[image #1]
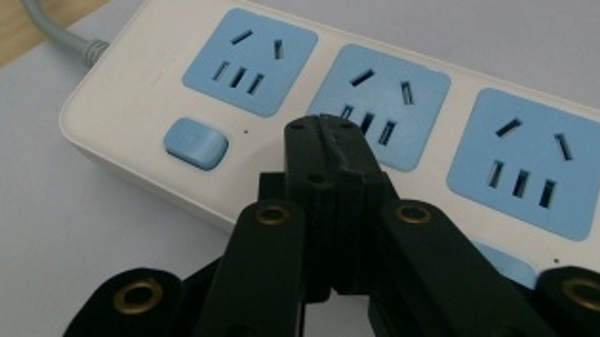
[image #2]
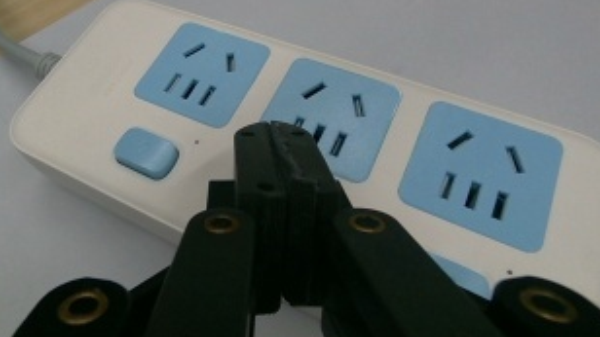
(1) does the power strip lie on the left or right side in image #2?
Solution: right
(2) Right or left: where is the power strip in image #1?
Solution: right
